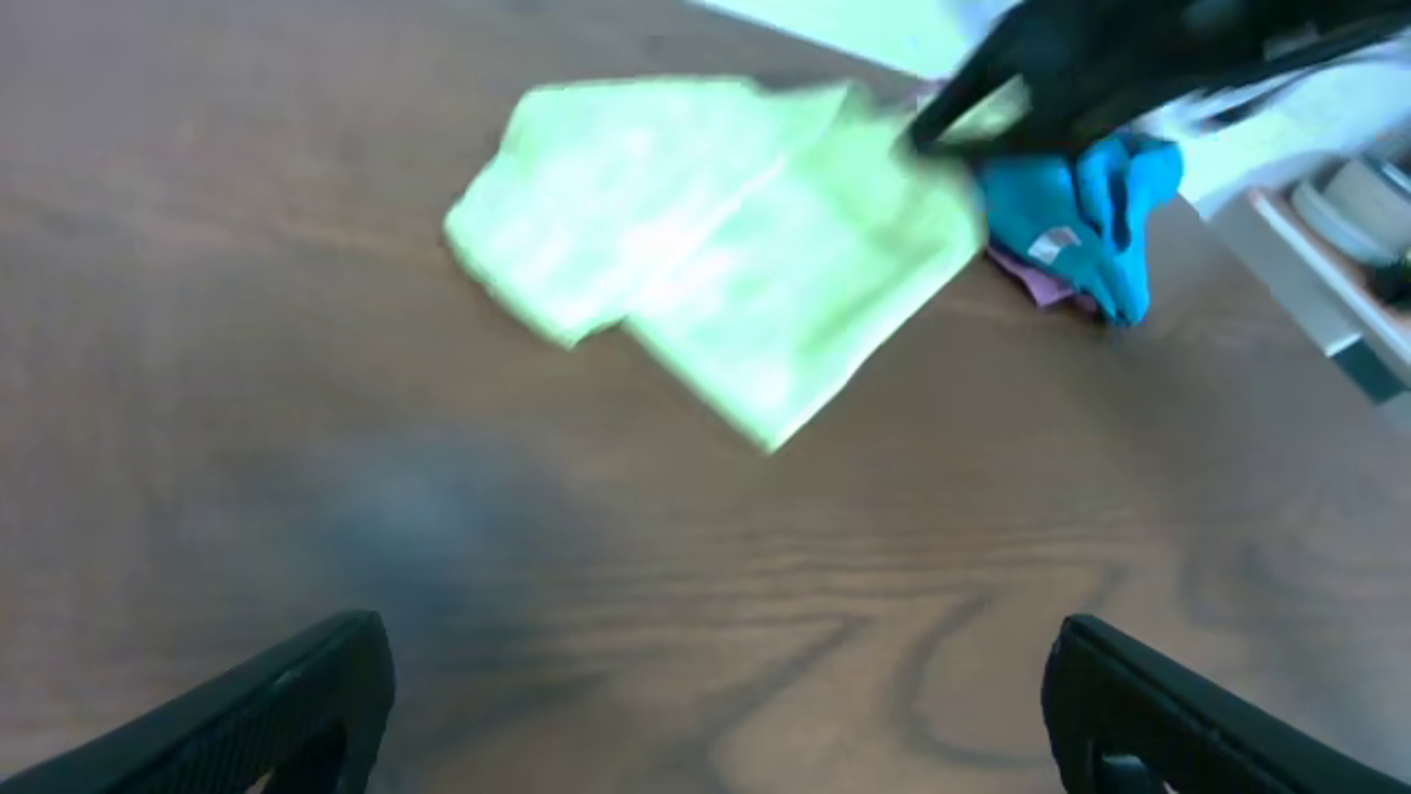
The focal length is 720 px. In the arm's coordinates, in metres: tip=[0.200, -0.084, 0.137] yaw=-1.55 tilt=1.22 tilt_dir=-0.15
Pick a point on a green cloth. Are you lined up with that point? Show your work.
Green cloth: at (706, 243)
Going straight down, the gripper lands: below the image
Gap right in the image ≈ 0.050 m
Gap up in the image ≈ 0.257 m
Image right, in the arm's axes = (cos(yaw), sin(yaw)) = (cos(-1.55), sin(-1.55)) = (0.021, -1.000)
Image up, in the arm's axes = (-sin(yaw), cos(yaw)) = (1.000, 0.021)
Move = gap right · image right + gap up · image up = 0.050 · (0.021, -1.000) + 0.257 · (1.000, 0.021) = (0.258, -0.045) m
Goal = tip + move = (0.200, -0.084) + (0.258, -0.045) = (0.458, -0.129) m
Length of the move = √(0.258² + (-0.045)²) = 0.262 m
Lined up (within 0.02 m)? 0.262 ≥ 0.02, so no
